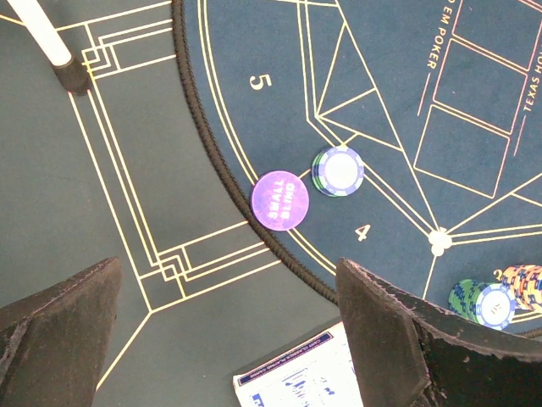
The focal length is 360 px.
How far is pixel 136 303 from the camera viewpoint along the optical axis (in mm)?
268

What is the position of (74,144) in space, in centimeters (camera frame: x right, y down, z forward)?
(-14.3, -4.3, 25.5)

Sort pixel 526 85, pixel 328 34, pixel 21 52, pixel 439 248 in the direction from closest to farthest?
pixel 21 52 < pixel 328 34 < pixel 439 248 < pixel 526 85

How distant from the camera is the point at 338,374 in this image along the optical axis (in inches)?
11.56

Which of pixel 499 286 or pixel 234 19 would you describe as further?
pixel 499 286

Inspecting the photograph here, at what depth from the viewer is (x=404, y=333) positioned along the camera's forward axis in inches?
3.48

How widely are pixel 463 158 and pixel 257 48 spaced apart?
0.687ft

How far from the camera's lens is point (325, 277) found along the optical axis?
305 millimetres

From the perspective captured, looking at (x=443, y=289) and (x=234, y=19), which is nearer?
(x=234, y=19)

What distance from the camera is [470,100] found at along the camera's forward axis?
341 mm

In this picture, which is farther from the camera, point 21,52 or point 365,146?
point 365,146

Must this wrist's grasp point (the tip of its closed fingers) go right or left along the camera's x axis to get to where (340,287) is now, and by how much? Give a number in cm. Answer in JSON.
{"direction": "right", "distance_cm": 4.4}

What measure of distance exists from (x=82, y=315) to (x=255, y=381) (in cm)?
20.4

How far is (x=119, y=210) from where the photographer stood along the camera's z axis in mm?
264

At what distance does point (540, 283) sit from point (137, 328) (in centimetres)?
33.1

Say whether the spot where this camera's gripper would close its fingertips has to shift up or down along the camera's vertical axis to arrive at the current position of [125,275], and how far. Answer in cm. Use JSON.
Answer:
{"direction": "down", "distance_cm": 2.8}

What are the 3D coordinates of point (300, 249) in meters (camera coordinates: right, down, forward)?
(0.023, 0.038, 0.299)

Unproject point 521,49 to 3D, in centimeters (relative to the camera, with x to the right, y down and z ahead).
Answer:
(23.5, -14.4, 35.6)

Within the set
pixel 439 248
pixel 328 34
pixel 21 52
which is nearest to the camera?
pixel 21 52

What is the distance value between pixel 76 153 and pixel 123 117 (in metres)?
0.043

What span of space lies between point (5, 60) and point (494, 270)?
44.1cm

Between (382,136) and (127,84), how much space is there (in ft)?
0.692

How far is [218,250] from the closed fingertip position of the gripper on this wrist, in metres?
0.140

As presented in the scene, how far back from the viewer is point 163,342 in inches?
10.78

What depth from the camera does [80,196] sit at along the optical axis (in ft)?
0.842

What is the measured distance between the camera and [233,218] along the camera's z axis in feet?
0.942

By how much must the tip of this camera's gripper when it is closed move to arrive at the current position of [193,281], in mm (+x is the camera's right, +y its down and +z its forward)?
(-43, 35, 132)
